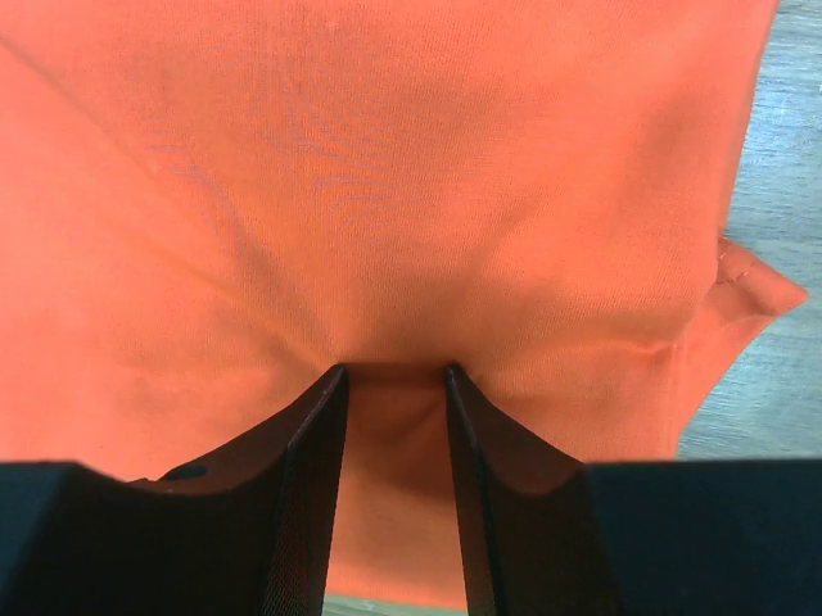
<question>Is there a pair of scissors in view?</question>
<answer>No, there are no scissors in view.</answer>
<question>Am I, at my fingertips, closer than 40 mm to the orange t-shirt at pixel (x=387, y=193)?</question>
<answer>No</answer>
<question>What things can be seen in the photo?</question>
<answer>A piece of orange fabric on a greyish surface and the two dark fingers of a gripper can be seen.</answer>
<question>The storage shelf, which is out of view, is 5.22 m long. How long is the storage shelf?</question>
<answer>5.22 m.</answer>
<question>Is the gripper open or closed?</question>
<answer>Slightly open.</answer>
